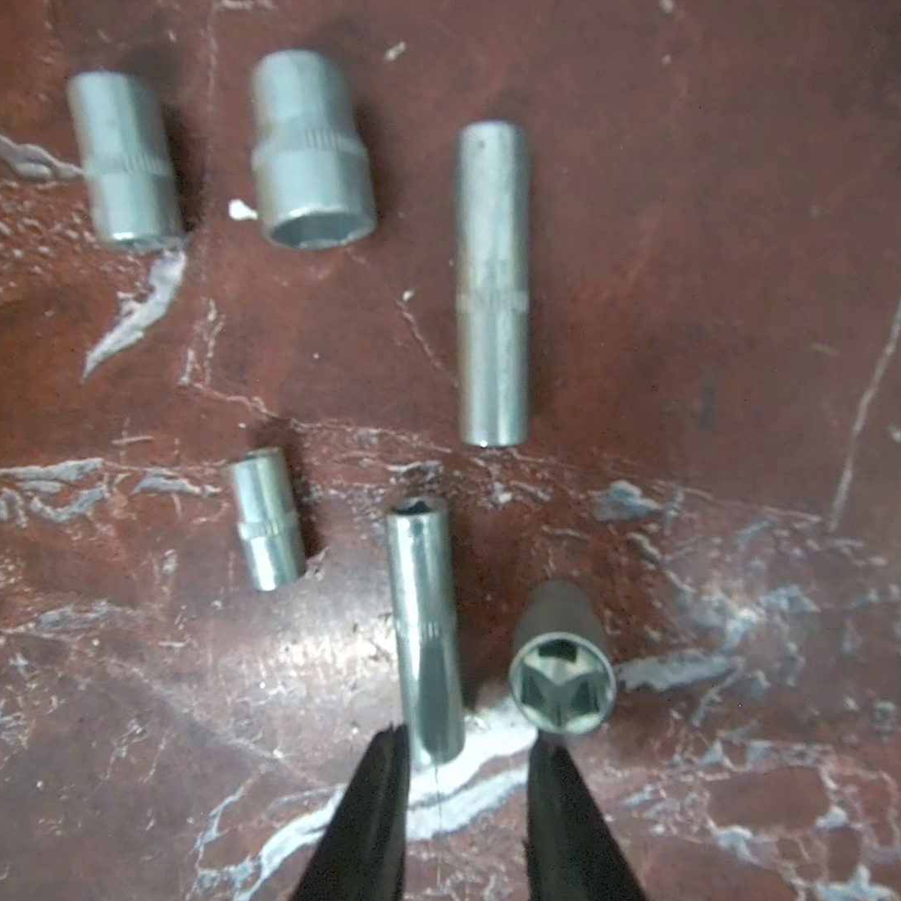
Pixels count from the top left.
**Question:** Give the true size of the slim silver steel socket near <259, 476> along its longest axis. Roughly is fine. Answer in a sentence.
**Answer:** The object referred to as the slim silver steel socket near <259, 476> is roughly 1 inch long.

